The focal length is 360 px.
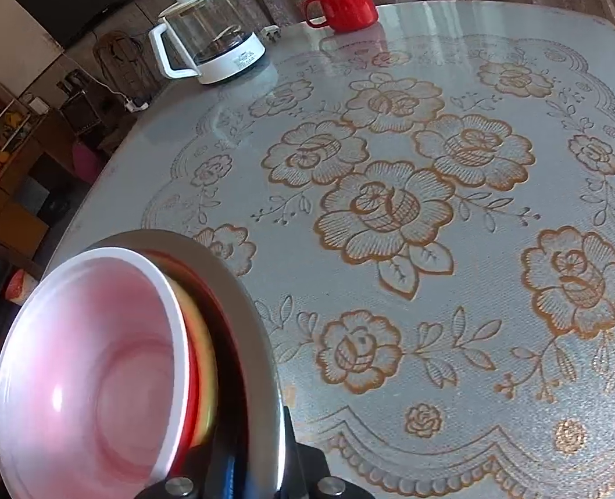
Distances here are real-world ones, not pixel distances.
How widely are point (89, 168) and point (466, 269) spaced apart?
2846 millimetres

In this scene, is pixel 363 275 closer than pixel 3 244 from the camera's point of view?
Yes

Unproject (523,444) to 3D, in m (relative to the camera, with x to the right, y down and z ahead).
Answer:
(0.127, 0.099, 0.152)

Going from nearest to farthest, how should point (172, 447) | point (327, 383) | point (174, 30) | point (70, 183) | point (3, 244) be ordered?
point (172, 447) → point (327, 383) → point (174, 30) → point (3, 244) → point (70, 183)

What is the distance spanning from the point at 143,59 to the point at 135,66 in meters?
0.071

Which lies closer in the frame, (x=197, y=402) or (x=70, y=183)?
(x=197, y=402)

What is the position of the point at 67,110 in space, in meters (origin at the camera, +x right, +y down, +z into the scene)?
(-1.709, -1.165, 2.114)

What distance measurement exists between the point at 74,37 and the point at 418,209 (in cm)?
257.9

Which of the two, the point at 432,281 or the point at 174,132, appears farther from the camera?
the point at 174,132

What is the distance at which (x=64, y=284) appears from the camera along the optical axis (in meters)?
0.131

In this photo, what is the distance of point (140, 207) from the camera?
0.425 meters

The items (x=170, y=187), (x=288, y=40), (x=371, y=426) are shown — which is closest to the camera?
(x=371, y=426)

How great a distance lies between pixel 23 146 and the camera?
80.29 inches

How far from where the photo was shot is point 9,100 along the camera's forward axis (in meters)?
2.108

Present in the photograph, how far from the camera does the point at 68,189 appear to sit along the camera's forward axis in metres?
2.572

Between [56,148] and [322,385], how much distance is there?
3050 mm

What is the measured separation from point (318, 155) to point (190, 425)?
12.04 inches

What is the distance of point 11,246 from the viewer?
1.923m

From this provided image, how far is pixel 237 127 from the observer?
0.448 metres

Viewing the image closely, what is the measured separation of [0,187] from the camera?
186.5cm

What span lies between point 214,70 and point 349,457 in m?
0.585

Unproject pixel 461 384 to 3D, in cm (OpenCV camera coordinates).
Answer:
(9.3, 7.4, 18.6)

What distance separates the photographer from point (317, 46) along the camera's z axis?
533 mm
